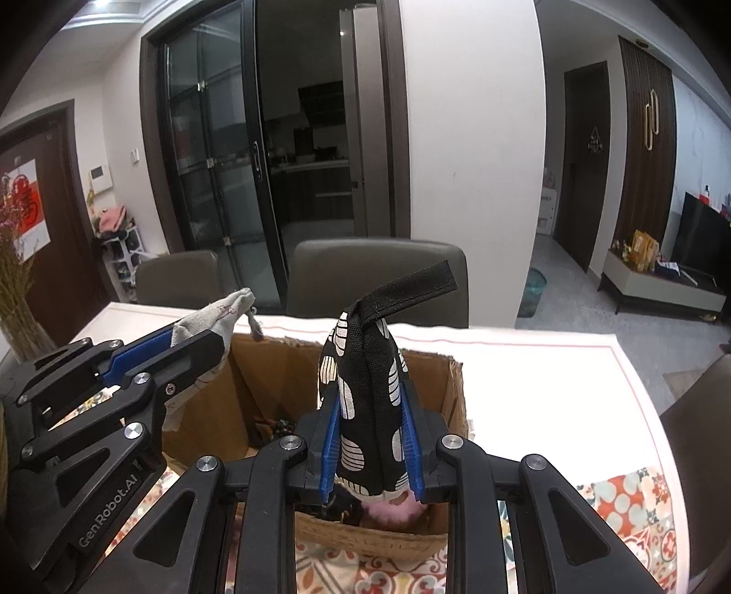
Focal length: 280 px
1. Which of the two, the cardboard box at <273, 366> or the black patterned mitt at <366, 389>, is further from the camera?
the cardboard box
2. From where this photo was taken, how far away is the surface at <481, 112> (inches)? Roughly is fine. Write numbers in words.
thirty-three inches
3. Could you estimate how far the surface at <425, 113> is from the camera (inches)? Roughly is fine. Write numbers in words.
thirty-six inches
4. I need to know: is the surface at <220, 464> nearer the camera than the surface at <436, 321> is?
yes
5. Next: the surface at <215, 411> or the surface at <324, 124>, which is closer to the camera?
the surface at <215, 411>
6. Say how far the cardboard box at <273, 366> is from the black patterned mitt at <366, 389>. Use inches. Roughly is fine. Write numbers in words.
eight inches
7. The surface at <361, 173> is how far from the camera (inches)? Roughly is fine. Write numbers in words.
fifty-three inches
